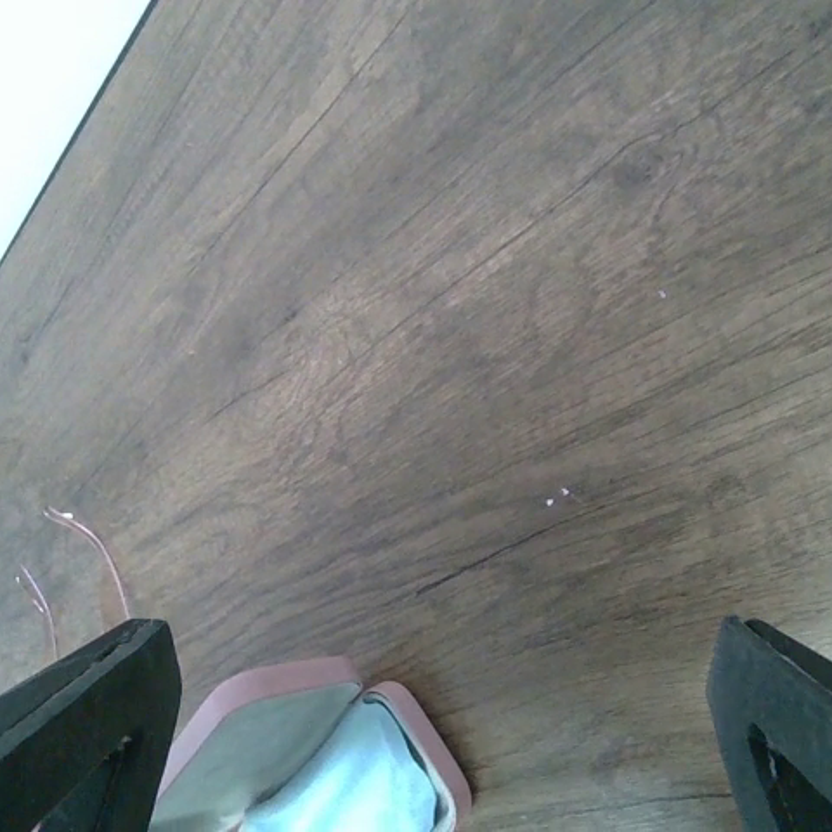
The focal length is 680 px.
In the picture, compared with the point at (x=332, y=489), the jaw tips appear lower.
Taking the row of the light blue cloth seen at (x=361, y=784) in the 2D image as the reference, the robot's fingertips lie above it.
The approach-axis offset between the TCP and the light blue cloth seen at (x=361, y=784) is 0.134 meters.
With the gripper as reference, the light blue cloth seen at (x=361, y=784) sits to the left.
